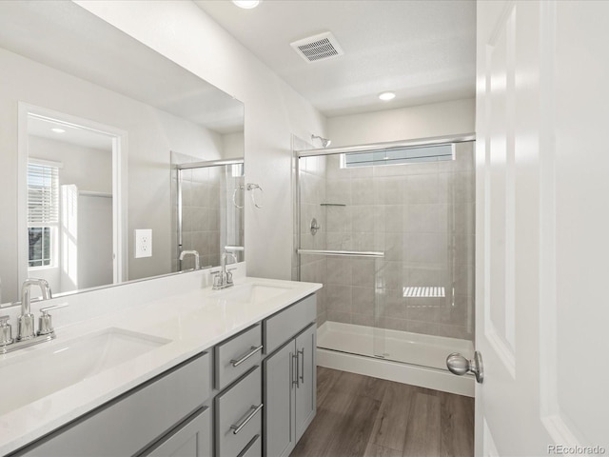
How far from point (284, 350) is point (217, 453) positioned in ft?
1.78

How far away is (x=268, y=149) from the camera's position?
8.34 feet

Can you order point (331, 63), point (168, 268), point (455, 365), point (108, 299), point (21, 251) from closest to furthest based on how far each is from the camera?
point (455, 365) < point (21, 251) < point (108, 299) < point (168, 268) < point (331, 63)

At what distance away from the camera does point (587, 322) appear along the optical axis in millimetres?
293

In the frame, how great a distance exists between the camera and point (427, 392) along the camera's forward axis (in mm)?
2436

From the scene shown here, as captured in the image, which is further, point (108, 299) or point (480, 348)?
point (108, 299)

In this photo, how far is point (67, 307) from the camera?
1.21 meters

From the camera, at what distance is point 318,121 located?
11.6 feet

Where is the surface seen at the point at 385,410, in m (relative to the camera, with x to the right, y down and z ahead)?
(0.56, 1.26, 2.20)

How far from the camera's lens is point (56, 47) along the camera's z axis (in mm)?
1190

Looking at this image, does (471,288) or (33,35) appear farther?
(471,288)

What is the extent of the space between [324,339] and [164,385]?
2.43m

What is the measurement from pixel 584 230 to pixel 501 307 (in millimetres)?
338

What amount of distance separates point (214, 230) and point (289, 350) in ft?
2.85

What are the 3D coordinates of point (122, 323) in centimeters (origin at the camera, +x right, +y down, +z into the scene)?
(-71, 37, 123)

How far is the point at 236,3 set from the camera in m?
1.80

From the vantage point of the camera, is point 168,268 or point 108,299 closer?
point 108,299

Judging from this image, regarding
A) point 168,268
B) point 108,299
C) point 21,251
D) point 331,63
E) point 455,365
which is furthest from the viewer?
point 331,63

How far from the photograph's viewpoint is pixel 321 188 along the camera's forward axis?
329cm

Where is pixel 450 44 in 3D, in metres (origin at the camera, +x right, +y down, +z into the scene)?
(1.03, -1.30, 2.25)

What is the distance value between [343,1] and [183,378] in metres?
2.05

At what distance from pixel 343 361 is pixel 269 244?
1.24 m

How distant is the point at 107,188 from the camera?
53.7 inches
